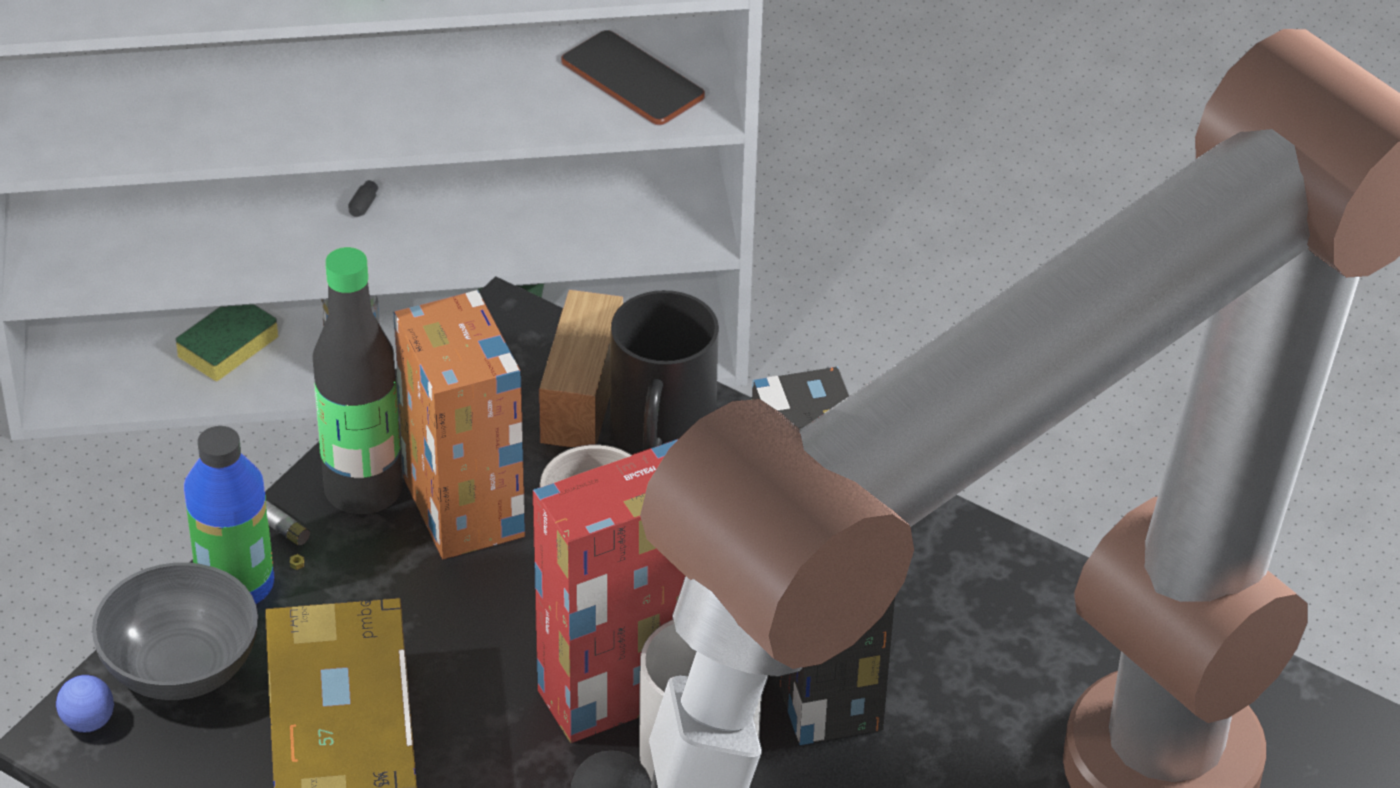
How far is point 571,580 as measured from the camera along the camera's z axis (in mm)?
2219

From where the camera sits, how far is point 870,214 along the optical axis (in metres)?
3.966

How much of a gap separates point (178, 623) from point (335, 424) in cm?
18.5

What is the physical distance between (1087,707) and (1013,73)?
76.71 inches

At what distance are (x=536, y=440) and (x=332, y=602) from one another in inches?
8.83

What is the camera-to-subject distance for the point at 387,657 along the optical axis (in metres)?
2.309

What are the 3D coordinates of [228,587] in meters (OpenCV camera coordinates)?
(-0.342, 0.141, 2.390)

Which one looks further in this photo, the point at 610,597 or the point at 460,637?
the point at 460,637

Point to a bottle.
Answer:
(356,394)

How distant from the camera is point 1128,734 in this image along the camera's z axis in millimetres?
2268

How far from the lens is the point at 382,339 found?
240.3 centimetres

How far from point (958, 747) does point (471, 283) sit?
1.372 meters

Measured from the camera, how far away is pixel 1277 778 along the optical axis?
232.6cm

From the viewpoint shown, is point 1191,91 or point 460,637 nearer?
point 460,637

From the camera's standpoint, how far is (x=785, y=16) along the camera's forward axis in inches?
166.93

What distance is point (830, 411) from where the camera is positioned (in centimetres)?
187.5

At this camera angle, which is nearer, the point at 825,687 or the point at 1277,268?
the point at 1277,268

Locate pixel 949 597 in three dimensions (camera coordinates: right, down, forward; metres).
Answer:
(0.185, 0.151, 2.444)

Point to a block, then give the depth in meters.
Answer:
(578, 371), 2.525 meters
